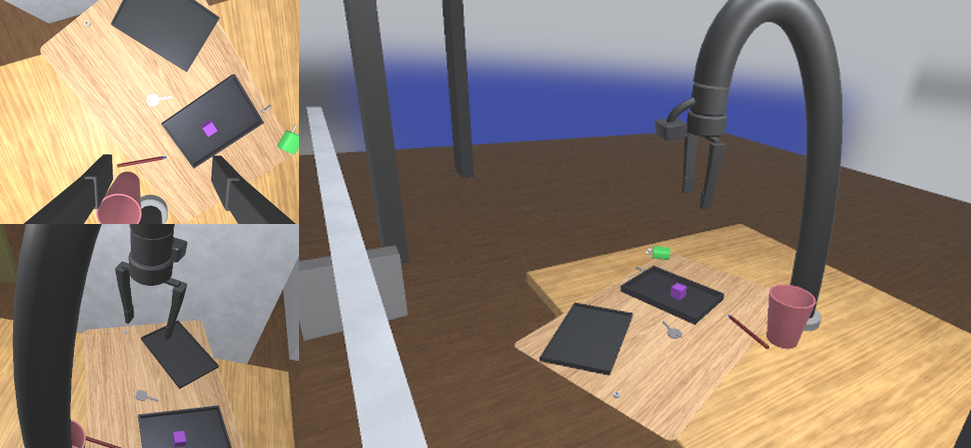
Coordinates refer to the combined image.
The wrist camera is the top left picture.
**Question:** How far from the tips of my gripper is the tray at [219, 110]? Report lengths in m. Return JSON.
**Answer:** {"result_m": 0.309}

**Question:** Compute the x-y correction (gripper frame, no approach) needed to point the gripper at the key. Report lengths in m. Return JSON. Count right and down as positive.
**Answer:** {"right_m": -0.017, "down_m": -0.021}

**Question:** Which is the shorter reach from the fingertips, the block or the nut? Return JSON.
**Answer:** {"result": "block"}

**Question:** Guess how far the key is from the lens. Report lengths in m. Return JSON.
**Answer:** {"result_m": 0.389}

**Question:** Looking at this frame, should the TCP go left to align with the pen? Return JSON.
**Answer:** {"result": true}

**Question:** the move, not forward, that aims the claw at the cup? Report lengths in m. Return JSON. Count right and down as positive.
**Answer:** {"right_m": -0.095, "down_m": 0.219}

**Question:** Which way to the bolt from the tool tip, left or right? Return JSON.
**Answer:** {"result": "right"}

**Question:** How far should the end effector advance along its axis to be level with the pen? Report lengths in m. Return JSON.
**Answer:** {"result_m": 0.270}

